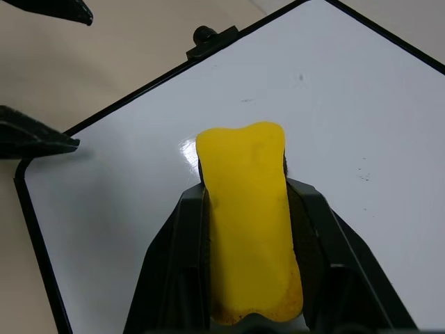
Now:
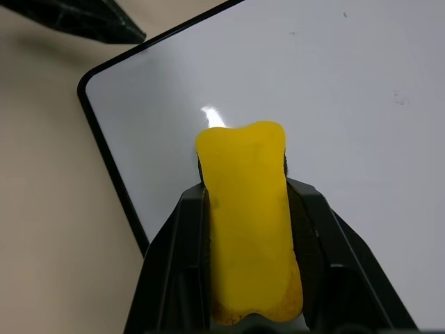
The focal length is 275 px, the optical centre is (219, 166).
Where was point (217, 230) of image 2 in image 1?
moved
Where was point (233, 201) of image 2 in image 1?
moved
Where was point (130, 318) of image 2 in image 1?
on the gripper
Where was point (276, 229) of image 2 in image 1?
moved
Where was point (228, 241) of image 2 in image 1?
moved
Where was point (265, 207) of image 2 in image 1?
moved
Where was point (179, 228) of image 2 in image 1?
on the gripper
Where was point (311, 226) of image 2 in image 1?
on the gripper
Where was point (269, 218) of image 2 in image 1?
moved
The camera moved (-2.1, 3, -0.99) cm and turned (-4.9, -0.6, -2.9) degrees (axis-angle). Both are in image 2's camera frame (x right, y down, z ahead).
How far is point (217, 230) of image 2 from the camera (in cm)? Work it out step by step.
Match in image 1: it moved, so can't triangulate
Depth: about 8.5 cm
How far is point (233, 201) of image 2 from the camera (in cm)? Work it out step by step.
Match in image 1: it moved, so can't triangulate
Depth: about 8.8 cm
